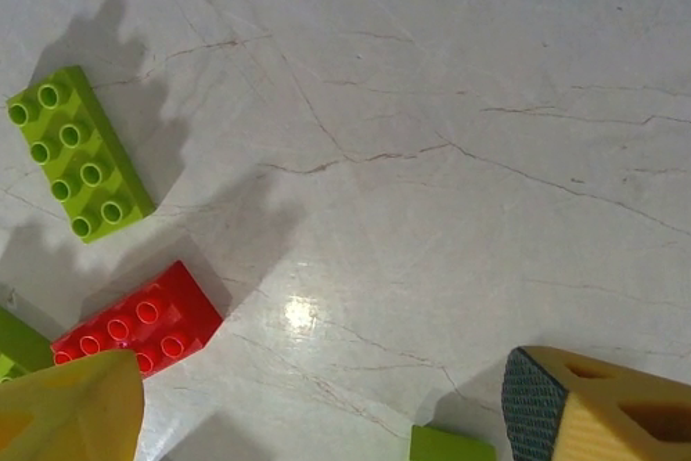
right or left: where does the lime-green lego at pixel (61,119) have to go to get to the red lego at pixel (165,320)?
right
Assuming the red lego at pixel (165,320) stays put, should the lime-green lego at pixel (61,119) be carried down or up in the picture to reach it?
down
